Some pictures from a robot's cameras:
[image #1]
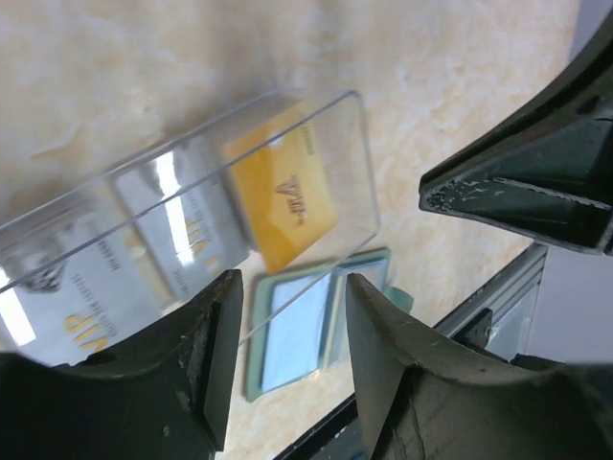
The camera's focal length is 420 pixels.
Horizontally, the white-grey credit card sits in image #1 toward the left.
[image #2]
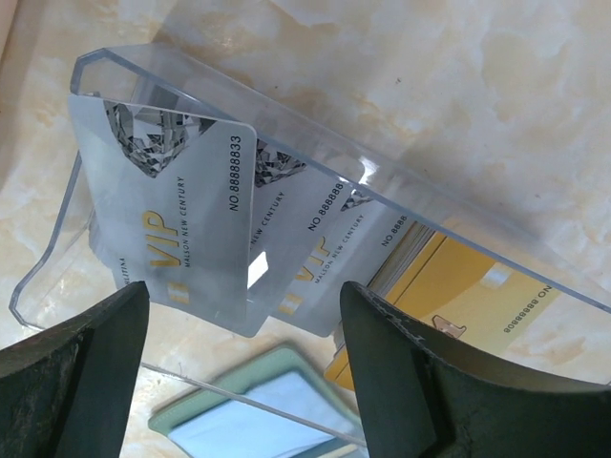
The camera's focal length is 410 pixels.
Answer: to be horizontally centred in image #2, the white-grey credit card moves right.
